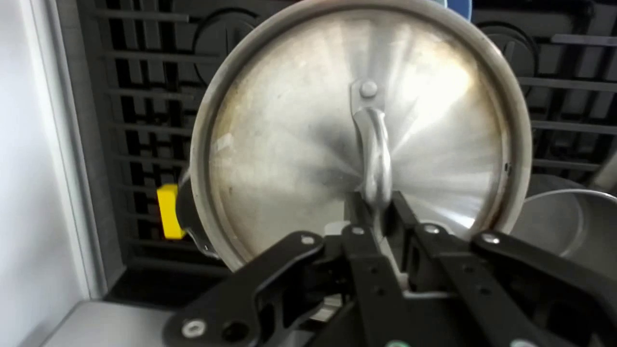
### Farther one, the spot at pixel 137,331 or the spot at pixel 574,166? Return JSON.
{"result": "spot at pixel 137,331"}

### Farther one, the spot at pixel 333,246 or the spot at pixel 216,207? Return JSON.
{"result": "spot at pixel 216,207"}

### Farther one, the spot at pixel 23,327 or the spot at pixel 215,152? Return JSON.
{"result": "spot at pixel 23,327"}

### Between the spot at pixel 216,207 and the spot at pixel 137,331, how far is it, in m? Return JSON.
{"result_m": 0.455}

### Checking: how far is the spot at pixel 4,294 from my camera right now, in m? Return JSON.
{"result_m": 0.521}

### Using depth, how far is the spot at pixel 574,166 from the spot at pixel 215,152, in m? Return JSON.
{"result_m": 0.479}

